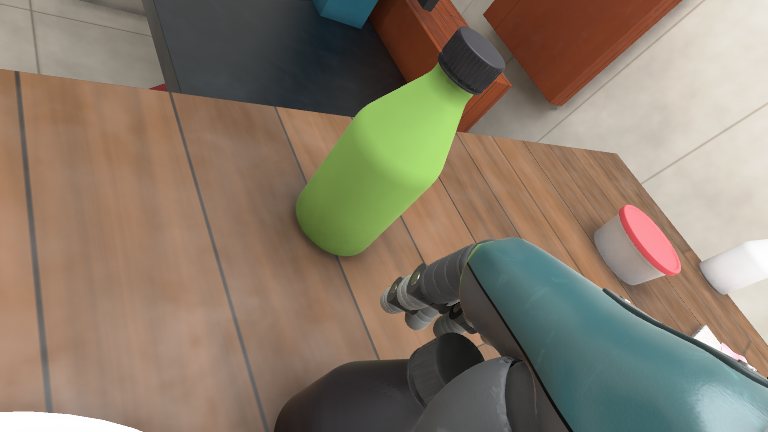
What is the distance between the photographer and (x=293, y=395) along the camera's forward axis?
0.807 feet

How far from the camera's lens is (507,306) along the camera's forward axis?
106 mm

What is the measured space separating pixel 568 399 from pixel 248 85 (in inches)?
29.51

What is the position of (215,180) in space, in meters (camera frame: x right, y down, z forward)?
(-0.123, -0.026, 0.301)

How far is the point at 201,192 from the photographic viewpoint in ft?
0.948

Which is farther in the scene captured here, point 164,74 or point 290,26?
point 290,26

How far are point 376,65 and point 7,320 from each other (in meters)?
0.960

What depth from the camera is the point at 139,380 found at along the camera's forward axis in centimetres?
20.8

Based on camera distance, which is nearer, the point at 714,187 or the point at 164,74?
the point at 164,74

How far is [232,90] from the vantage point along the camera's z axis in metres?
0.693

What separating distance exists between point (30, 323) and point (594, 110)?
1378mm

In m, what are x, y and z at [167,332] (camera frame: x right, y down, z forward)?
(-0.119, 0.064, 0.227)

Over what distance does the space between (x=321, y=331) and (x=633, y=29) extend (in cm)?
122.8

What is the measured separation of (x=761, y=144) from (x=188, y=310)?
4.172 feet

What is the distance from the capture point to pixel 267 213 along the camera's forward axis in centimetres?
31.1

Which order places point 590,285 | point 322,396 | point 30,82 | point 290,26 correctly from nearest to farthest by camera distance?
point 590,285 → point 322,396 → point 30,82 → point 290,26

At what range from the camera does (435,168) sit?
26.5cm

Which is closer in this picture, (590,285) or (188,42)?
(590,285)

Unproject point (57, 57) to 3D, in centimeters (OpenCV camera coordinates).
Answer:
(-89.1, -43.3, 112.7)

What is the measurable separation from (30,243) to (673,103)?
4.410 ft

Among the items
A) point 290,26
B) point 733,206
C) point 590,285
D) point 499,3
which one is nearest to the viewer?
point 590,285

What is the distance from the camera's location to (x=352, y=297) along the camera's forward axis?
0.311 meters

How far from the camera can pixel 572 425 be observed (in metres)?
0.072
